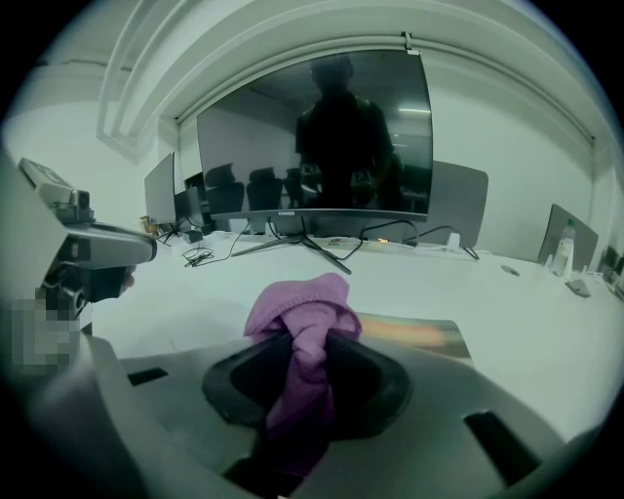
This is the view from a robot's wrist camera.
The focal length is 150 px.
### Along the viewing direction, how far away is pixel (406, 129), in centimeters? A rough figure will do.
About 19 cm.

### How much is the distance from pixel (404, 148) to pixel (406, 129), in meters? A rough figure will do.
Straight line: 0.04 m.

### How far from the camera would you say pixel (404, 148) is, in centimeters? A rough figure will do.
Around 21 cm.

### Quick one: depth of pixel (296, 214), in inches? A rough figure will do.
The camera is 13 in from pixel (296, 214).

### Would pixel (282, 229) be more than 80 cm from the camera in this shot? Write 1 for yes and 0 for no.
0

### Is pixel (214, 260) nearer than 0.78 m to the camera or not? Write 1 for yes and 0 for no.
1

